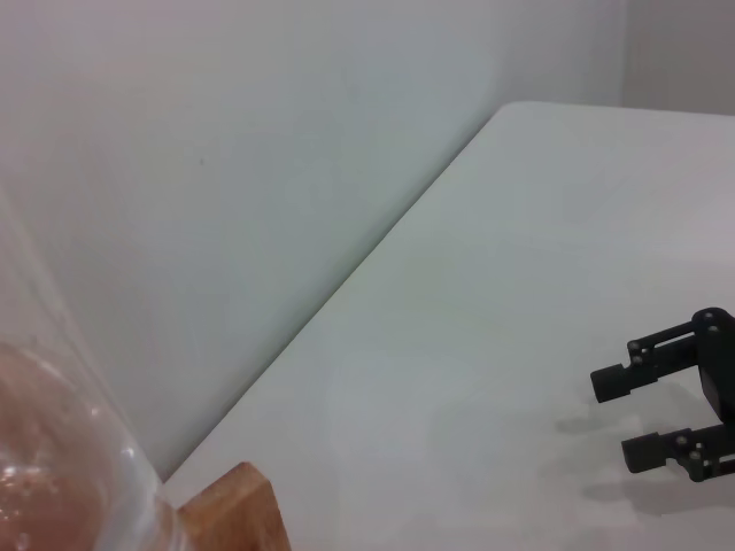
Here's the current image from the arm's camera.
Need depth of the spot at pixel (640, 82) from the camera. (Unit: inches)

Approximately 44.2 inches.

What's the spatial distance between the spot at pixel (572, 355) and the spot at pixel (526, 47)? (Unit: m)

Approximately 0.425 metres.

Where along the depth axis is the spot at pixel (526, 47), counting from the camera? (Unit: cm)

Approximately 76.8 centimetres.

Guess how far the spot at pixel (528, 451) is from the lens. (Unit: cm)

Approximately 41.6 centimetres.

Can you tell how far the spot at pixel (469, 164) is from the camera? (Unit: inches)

Approximately 27.7 inches.

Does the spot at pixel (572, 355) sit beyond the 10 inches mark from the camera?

Yes.

